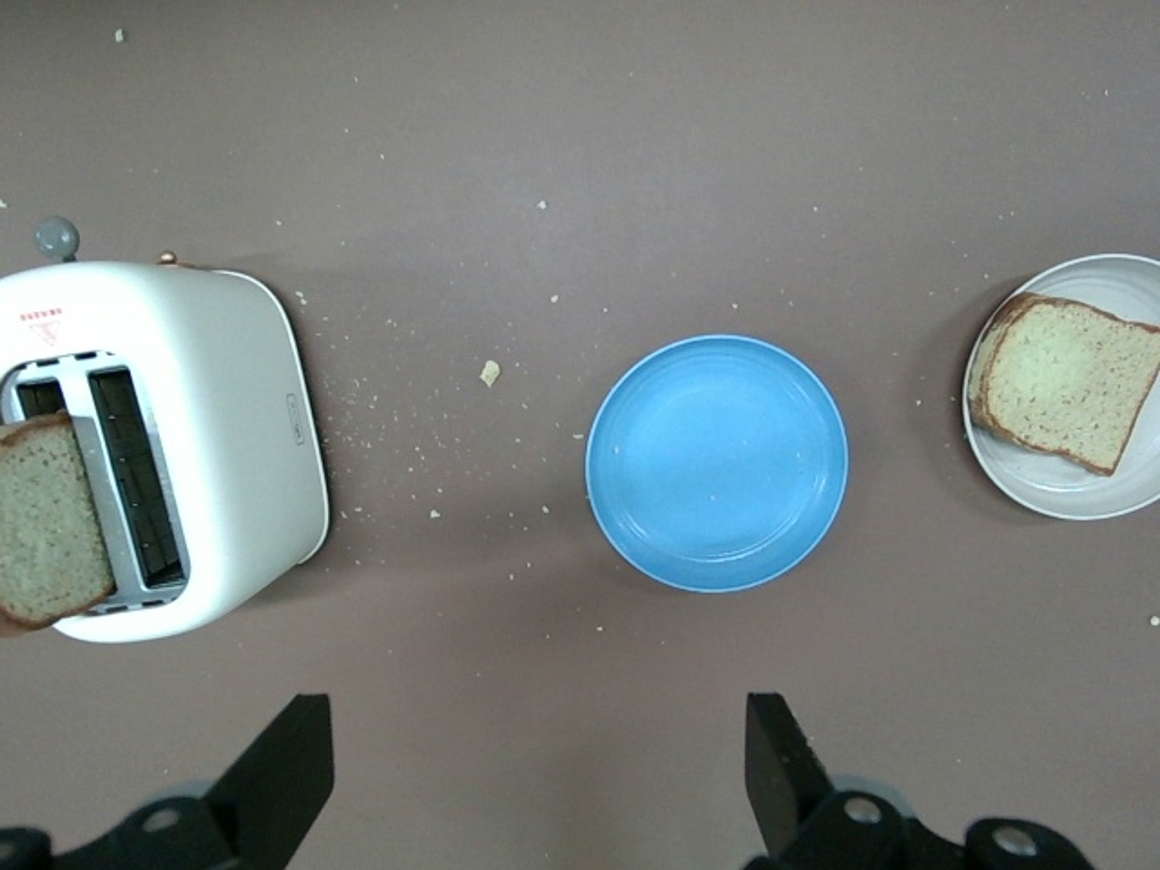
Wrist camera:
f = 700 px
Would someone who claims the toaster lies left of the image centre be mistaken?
no
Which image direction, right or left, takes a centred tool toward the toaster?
left
